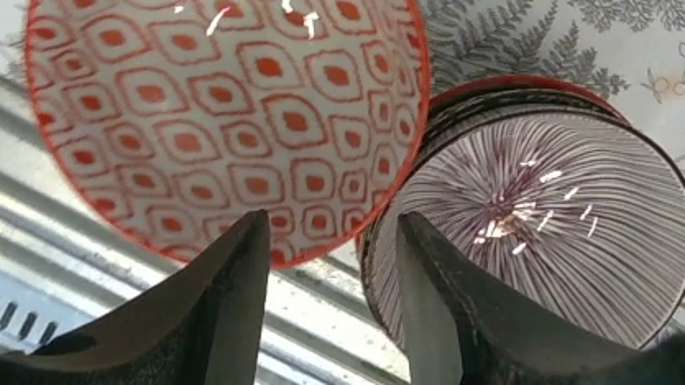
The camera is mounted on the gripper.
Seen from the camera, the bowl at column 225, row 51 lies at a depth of 0.23 m.
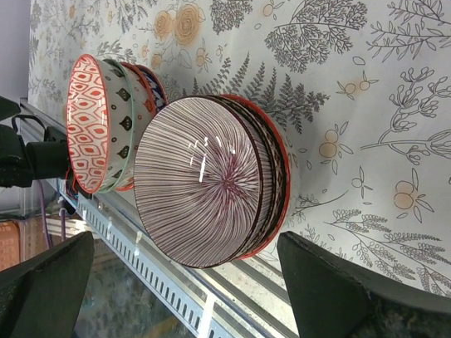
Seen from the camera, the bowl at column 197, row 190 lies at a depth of 0.26 m.
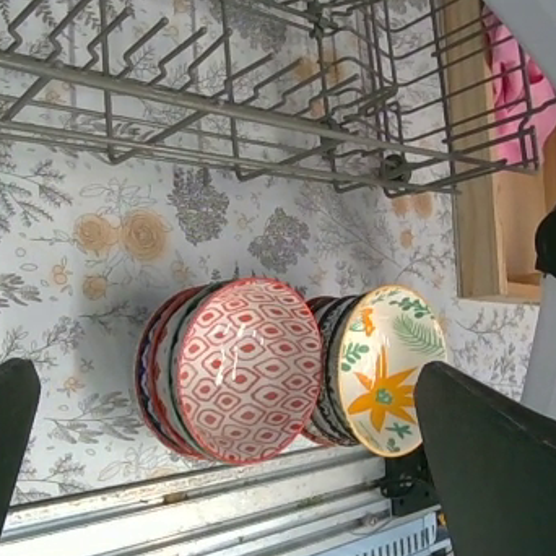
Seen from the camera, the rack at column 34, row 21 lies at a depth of 0.45 m.
